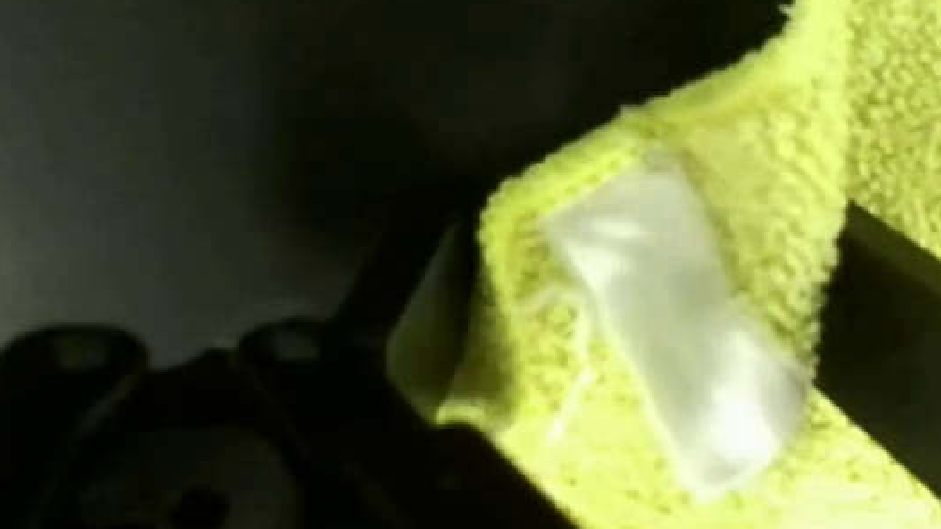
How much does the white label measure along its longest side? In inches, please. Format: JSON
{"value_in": 1.5}
